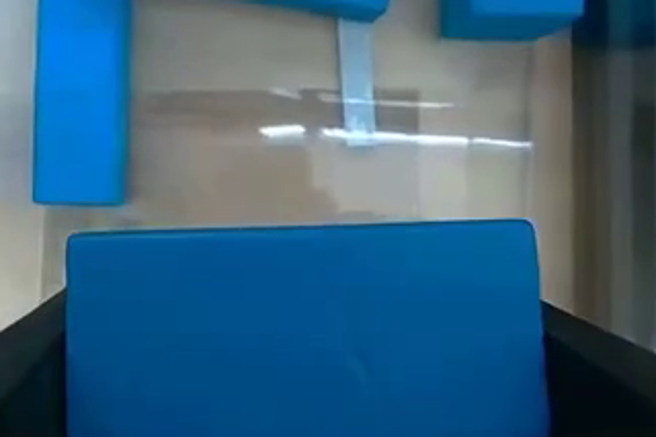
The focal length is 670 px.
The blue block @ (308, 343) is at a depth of 8cm.
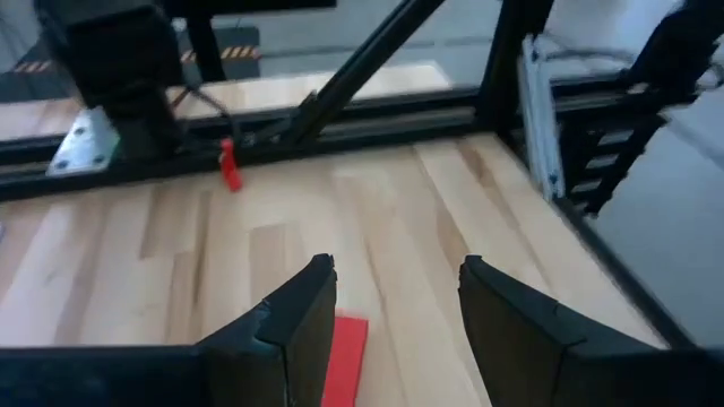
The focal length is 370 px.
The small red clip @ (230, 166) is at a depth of 34cm.
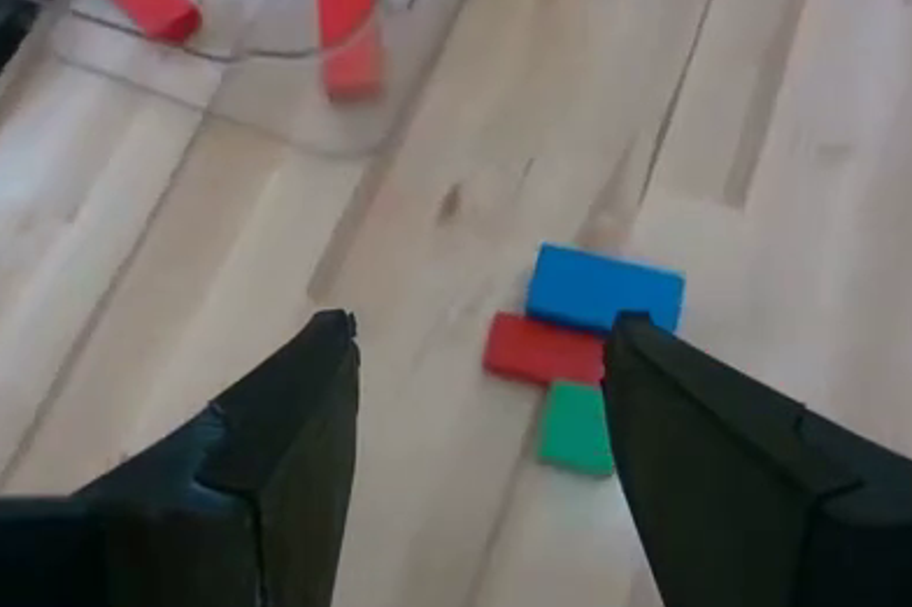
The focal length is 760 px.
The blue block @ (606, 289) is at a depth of 31cm.
